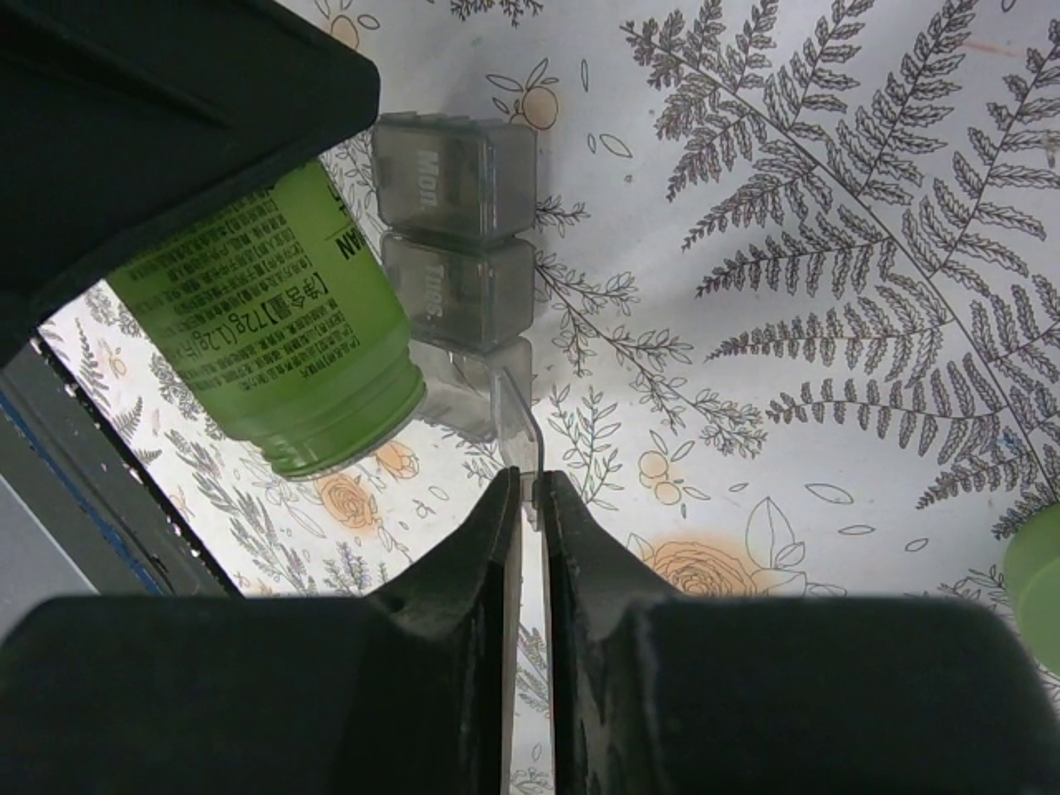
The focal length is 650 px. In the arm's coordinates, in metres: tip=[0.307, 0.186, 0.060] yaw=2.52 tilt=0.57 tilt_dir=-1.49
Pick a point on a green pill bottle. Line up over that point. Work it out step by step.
Green pill bottle: at (270, 305)
Where the gripper would land: (601, 396)
Gap right in the image ~ -0.043 m
Gap up in the image ~ 0.045 m
Image right, in the arm's axes = (cos(yaw), sin(yaw)) = (cos(2.52), sin(2.52)) = (-0.813, 0.582)
Image up, in the arm's axes = (-sin(yaw), cos(yaw)) = (-0.582, -0.813)
Move = gap right * image right + gap up * image up = -0.043 * (-0.813, 0.582) + 0.045 * (-0.582, -0.813) = (0.009, -0.062) m
Goal = tip + move = (0.307, 0.186) + (0.009, -0.062) = (0.316, 0.124) m
Distance to move = sqrt(0.009**2 + (-0.062)**2) = 0.063 m
Lined up to begin with (within 0.02 m)? 0.063 >= 0.02, so no
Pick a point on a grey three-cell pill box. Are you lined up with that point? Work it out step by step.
Grey three-cell pill box: at (454, 174)
Where the gripper would land: (601, 396)
Gap right in the image ~ -0.029 m
Gap up in the image ~ 0.064 m
Image right, in the arm's axes = (cos(yaw), sin(yaw)) = (cos(2.52), sin(2.52)) = (-0.813, 0.582)
Image up, in the arm's axes = (-sin(yaw), cos(yaw)) = (-0.582, -0.813)
Move = gap right * image right + gap up * image up = -0.029 * (-0.813, 0.582) + 0.064 * (-0.582, -0.813) = (-0.014, -0.069) m
Goal = tip + move = (0.307, 0.186) + (-0.014, -0.069) = (0.293, 0.117) m
Distance to move = sqrt((-0.014)**2 + (-0.069)**2) = 0.070 m
Lined up (within 0.02 m)? 0.070 >= 0.02, so no
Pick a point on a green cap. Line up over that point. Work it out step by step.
Green cap: at (1032, 558)
Where the gripper would land: (601, 396)
Gap right in the image ~ 0.112 m
Gap up in the image ~ -0.019 m
Image right, in the arm's axes = (cos(yaw), sin(yaw)) = (cos(2.52), sin(2.52)) = (-0.813, 0.582)
Image up, in the arm's axes = (-sin(yaw), cos(yaw)) = (-0.582, -0.813)
Move = gap right * image right + gap up * image up = 0.112 * (-0.813, 0.582) + (-0.019) * (-0.582, -0.813) = (-0.080, 0.081) m
Goal = tip + move = (0.307, 0.186) + (-0.080, 0.081) = (0.227, 0.267) m
Distance to move = sqrt((-0.080)**2 + 0.081**2) = 0.114 m
Lined up to begin with (within 0.02 m)? 0.114 >= 0.02, so no
